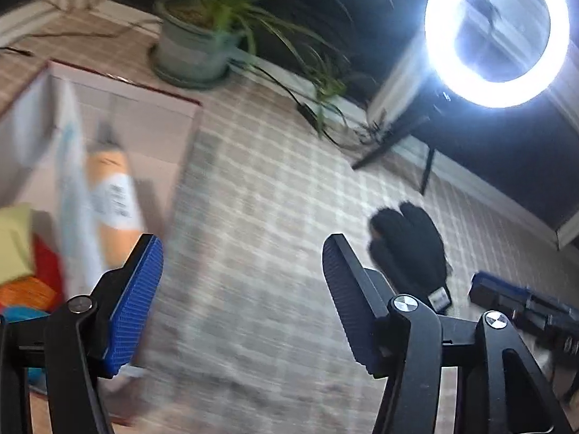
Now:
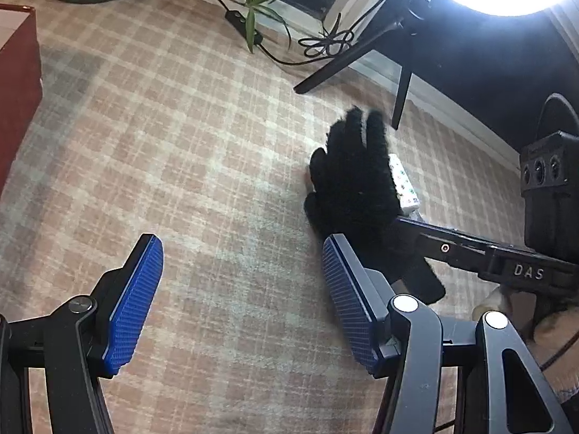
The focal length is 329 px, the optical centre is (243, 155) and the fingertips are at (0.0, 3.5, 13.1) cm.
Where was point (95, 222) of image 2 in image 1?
[237, 255]
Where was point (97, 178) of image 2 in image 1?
[234, 225]
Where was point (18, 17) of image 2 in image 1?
[188, 106]
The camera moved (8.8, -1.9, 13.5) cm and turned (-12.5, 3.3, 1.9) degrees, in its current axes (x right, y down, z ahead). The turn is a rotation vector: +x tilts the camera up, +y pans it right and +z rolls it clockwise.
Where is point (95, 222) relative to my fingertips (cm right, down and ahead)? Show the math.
In image 1: (237, 255)
Lens distortion: too large to triangulate
Depth by eye ~ 22.8 cm
Right of the camera ~ -11.3 cm
Down from the camera ~ 5.1 cm
Offset = (right, down, depth) - fingertips = (-11.3, 5.1, 22.8) - (0.0, 3.5, 13.1) = (-11.3, 1.6, 9.7) cm
Is that point where the fingertips would close? no
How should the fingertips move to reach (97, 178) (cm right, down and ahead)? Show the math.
In image 1: (234, 225)
Lens distortion: too large to triangulate
Depth by eye ~ 24.8 cm
Right of the camera ~ -11.9 cm
Down from the camera ~ 1.9 cm
Offset = (right, down, depth) - fingertips = (-11.9, 1.9, 24.8) - (0.0, 3.5, 13.1) = (-11.9, -1.6, 11.7) cm
Is that point where the fingertips would close? no
